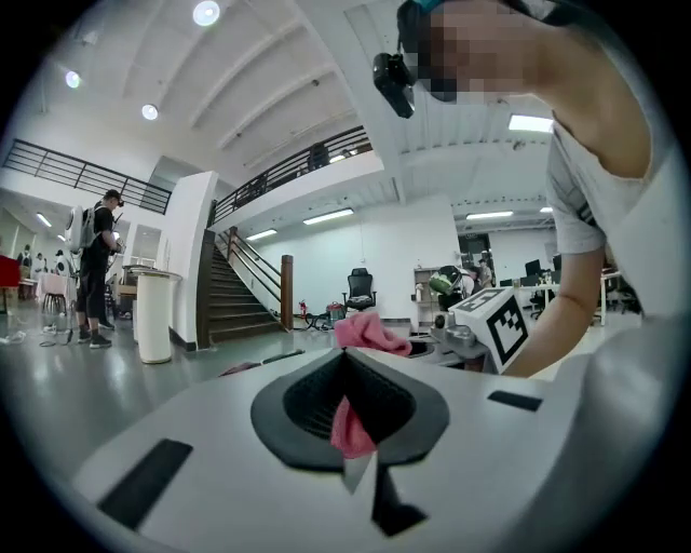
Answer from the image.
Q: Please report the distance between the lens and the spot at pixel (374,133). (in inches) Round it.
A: I'd say 59 inches.
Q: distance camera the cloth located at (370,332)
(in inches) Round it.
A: About 6 inches from the camera.
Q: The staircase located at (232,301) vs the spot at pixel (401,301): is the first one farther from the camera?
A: no
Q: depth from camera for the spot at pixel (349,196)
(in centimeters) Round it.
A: The camera is 297 centimeters from the spot at pixel (349,196).
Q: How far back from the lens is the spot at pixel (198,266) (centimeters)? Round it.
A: It's roughly 133 centimeters from the lens.
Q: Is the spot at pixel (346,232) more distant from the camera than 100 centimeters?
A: yes
